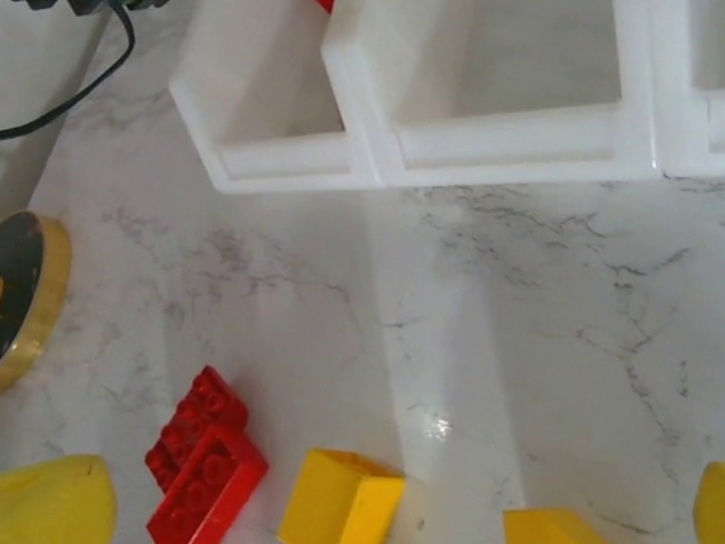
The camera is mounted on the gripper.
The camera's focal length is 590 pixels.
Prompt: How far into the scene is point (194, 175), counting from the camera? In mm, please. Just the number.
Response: 423

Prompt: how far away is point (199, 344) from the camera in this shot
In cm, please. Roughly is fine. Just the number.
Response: 36

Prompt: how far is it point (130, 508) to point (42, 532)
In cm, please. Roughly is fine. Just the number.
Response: 31

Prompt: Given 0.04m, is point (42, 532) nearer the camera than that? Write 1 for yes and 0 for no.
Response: 0

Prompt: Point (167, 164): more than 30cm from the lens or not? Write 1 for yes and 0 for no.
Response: 1

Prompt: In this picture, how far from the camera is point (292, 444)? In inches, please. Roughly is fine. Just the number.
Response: 12

